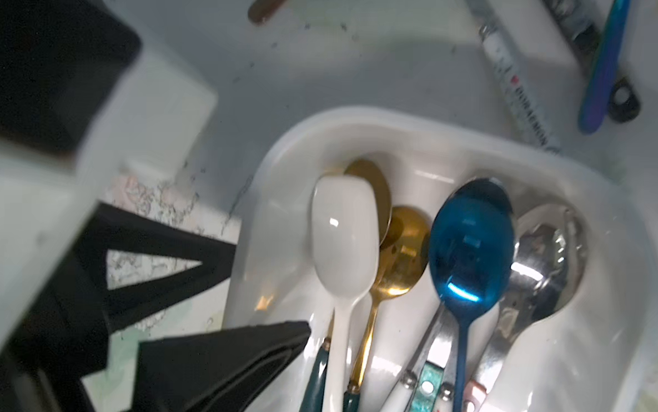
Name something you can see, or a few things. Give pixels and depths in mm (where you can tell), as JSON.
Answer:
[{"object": "silver spoon", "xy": [549, 247], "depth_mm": 164}, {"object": "blue spoon", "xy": [471, 236], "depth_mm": 162}, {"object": "gold spoon", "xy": [405, 253], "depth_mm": 190}, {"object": "white spoon", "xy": [343, 229], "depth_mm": 179}, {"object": "white box", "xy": [431, 152]}]

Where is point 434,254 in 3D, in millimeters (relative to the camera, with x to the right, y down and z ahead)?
(51, 22, 172)

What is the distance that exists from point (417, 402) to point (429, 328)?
0.037m

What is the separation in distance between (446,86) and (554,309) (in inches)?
4.78

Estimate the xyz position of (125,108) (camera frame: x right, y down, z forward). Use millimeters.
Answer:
(-42, -19, 90)

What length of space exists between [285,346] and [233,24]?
0.600 ft

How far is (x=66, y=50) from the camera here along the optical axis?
0.081m

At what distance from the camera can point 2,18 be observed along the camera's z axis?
75 millimetres

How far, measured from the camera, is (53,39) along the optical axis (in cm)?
8.0

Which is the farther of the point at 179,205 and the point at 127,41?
the point at 179,205

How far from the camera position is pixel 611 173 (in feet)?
0.543

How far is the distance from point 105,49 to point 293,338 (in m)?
0.100

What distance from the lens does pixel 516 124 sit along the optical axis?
181mm

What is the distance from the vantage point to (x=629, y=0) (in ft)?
0.510

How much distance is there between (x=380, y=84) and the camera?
0.683 feet

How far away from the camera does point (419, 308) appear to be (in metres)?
0.204

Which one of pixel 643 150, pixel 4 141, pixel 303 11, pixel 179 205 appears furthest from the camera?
pixel 179 205
